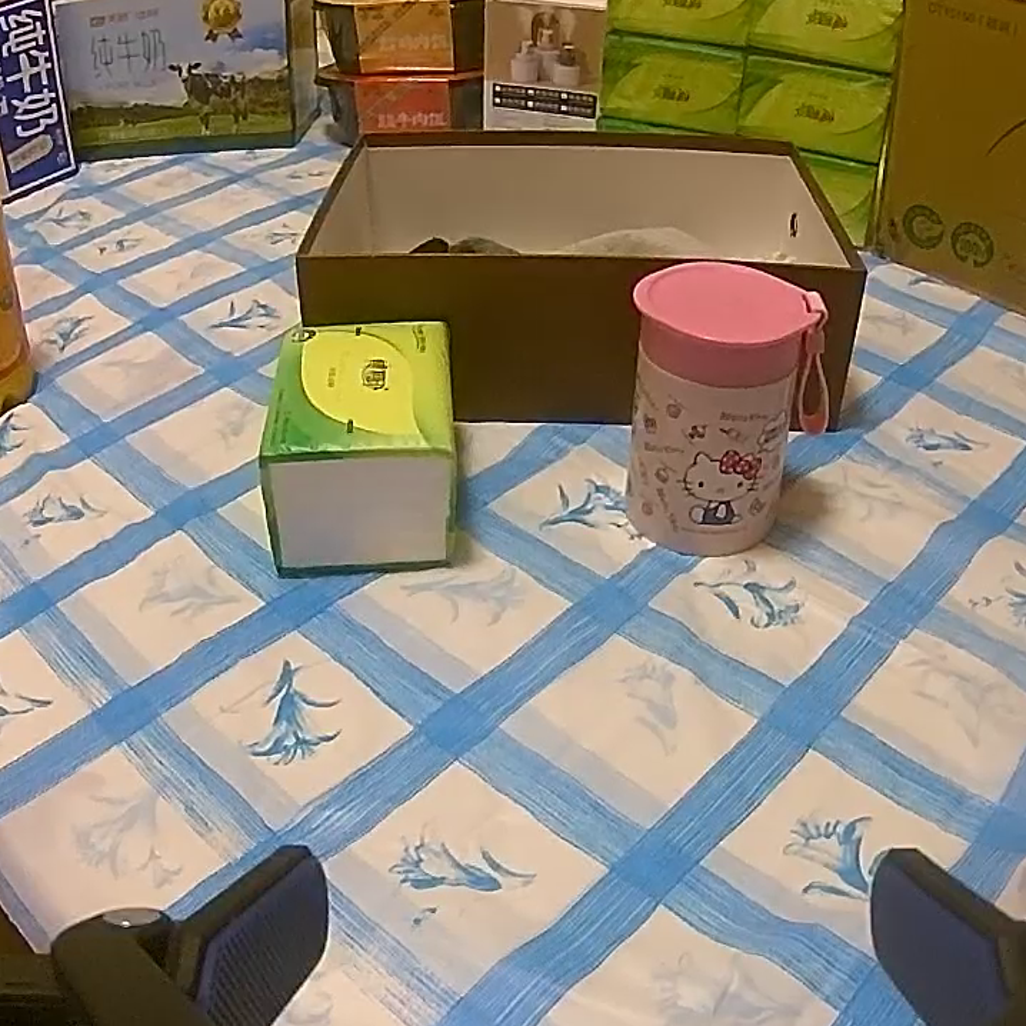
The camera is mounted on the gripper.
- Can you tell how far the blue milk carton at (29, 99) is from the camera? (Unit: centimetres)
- It's about 93.7 centimetres away.
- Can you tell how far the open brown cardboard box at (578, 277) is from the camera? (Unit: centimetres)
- It's about 59.7 centimetres away.
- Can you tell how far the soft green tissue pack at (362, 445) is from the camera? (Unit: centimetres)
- It's about 51.1 centimetres away.
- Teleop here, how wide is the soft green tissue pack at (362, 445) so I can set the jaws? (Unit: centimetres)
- 10.0 centimetres or so.
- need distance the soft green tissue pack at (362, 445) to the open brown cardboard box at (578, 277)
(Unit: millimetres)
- 174 millimetres or so.
